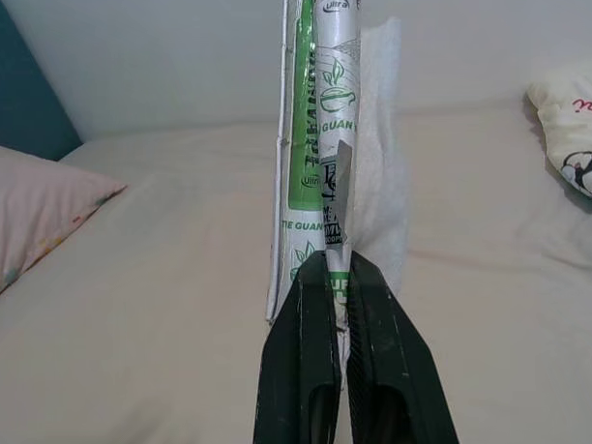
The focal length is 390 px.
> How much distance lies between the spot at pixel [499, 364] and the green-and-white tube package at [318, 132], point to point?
I'd say 42.1 centimetres.
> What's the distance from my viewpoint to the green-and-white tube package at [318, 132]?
I'd say 11.5 centimetres.
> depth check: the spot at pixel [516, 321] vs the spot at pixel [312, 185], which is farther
The spot at pixel [516, 321] is more distant.
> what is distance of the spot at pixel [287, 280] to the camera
It's 11.3 centimetres away.
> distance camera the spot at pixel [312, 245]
Somewhere near 11.1 centimetres.
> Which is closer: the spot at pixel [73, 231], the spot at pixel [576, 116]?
The spot at pixel [576, 116], I think.
